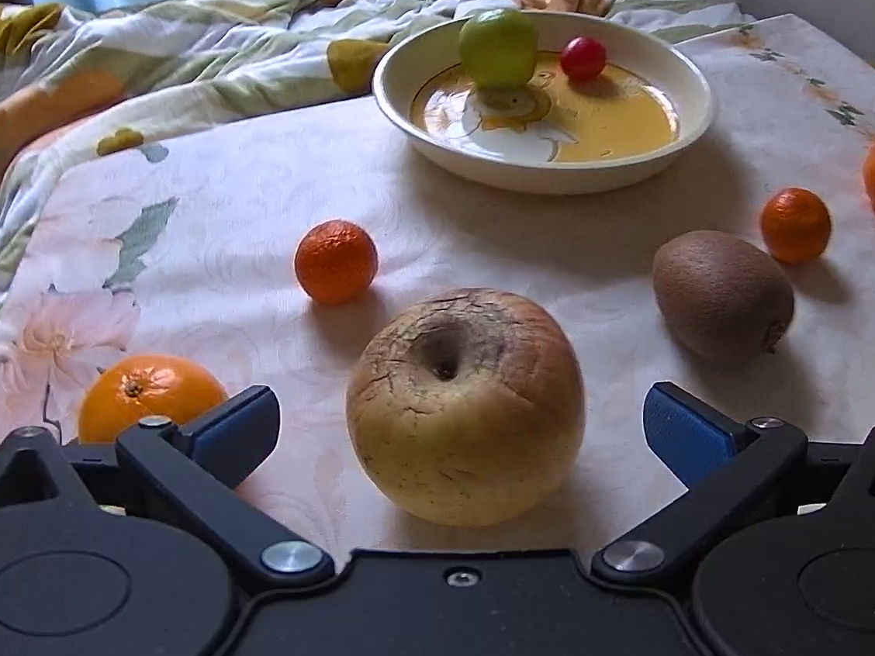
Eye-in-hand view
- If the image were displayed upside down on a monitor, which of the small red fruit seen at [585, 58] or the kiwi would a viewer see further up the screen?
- The kiwi.
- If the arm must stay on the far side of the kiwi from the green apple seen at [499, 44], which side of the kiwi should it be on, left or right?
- Right.
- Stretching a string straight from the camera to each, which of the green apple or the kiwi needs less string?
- The kiwi.
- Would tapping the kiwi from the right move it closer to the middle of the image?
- Yes.
